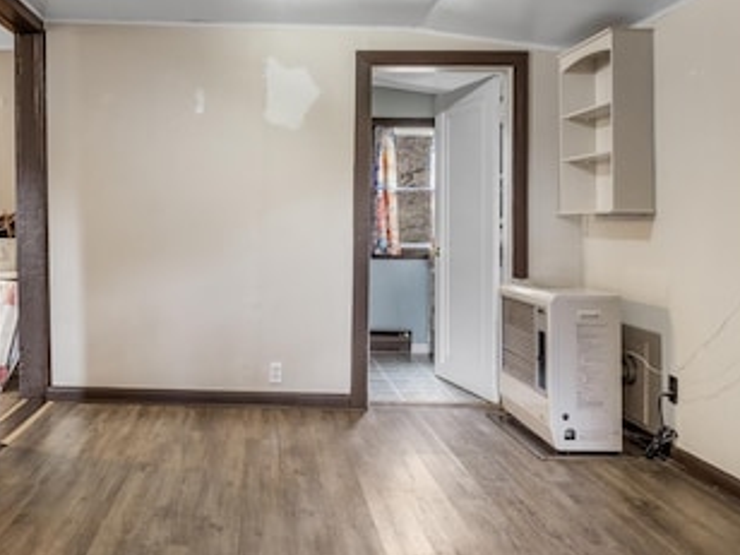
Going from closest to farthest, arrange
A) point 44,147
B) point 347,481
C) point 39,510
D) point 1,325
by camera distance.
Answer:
point 39,510, point 347,481, point 44,147, point 1,325

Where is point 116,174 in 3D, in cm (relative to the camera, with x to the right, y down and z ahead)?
(-151, -61, 377)

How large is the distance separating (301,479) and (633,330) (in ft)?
6.25

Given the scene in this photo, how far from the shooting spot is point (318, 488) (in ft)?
9.56

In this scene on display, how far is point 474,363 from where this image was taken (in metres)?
4.54

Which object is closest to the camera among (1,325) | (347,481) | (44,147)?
(347,481)

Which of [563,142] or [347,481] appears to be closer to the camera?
[347,481]

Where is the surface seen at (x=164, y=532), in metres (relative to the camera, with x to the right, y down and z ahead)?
(-0.75, 0.90, 2.43)

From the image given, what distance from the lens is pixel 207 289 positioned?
3925mm

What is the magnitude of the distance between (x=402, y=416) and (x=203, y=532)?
1765 millimetres

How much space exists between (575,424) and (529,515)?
32.8 inches

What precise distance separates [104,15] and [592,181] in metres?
2.96

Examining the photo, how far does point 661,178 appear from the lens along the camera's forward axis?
3.53 meters

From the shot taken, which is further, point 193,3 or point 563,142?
point 563,142

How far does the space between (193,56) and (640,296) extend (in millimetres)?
2760

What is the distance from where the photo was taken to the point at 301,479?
3.00m

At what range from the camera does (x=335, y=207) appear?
13.1 feet

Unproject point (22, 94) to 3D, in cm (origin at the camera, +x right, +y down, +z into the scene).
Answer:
(-200, -105, 353)

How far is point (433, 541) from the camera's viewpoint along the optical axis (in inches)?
100

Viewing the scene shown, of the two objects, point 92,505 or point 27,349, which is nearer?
point 92,505

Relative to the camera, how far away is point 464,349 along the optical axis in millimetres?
4668

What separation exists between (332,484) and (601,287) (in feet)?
6.53

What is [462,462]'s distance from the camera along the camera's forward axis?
3363 millimetres
